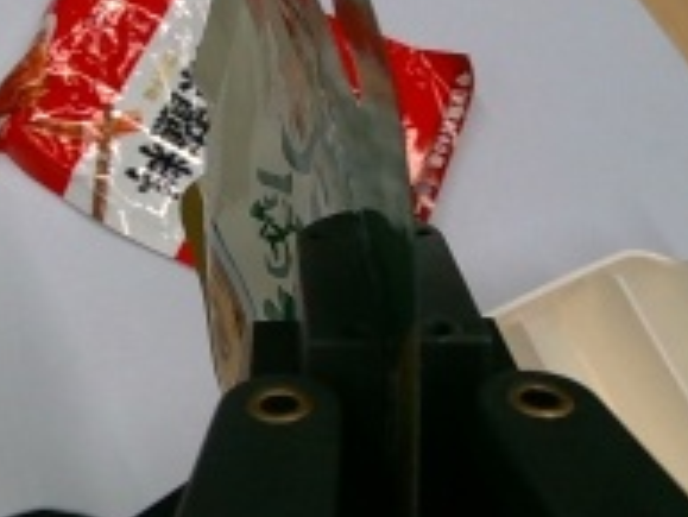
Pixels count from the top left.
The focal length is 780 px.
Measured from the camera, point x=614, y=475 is 6.3 cm away.
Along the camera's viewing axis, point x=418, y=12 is 42.5 cm out.
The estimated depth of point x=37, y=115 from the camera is 33.9 cm.
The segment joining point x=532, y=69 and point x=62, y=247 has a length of 26.6 cm.
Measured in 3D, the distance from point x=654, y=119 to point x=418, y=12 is 14.3 cm.
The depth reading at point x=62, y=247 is 34.0 cm.
